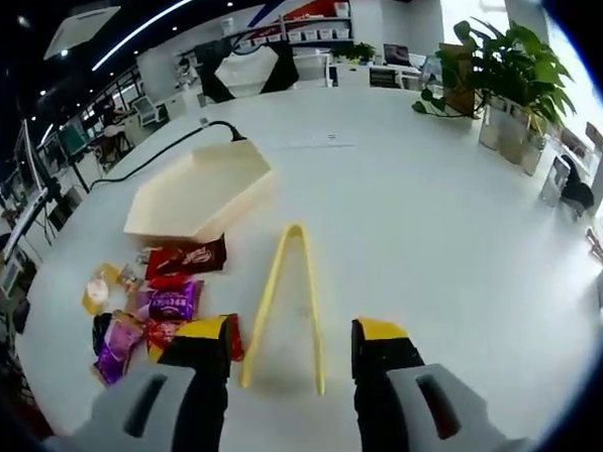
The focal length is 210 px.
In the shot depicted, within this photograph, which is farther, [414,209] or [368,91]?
[368,91]

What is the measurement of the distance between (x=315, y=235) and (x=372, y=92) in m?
0.71

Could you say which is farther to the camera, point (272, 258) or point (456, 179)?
point (456, 179)

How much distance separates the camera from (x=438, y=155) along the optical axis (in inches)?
11.14

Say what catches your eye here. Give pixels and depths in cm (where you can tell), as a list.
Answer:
- cream hexagonal container (195,191): 27.0 cm
- black cable (166,148)
- white tabletop (425,206): 20.8 cm

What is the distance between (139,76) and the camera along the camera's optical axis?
3.05 m

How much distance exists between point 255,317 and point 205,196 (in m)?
0.18

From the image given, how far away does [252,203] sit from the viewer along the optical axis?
0.23 metres

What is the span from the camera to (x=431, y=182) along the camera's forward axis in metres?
0.24

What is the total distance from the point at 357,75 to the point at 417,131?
2248mm

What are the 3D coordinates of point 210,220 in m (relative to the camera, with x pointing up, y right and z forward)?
(0.005, -0.082, 0.180)

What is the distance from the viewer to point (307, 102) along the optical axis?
22.04 inches

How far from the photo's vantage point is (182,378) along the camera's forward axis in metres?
0.05

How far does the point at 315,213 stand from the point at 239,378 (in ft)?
0.55

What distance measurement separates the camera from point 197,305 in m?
0.15

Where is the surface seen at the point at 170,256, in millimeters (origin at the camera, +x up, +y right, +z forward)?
(-31, -129, 180)

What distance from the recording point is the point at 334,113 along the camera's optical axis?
17.82 inches

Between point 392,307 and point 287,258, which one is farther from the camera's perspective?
point 287,258
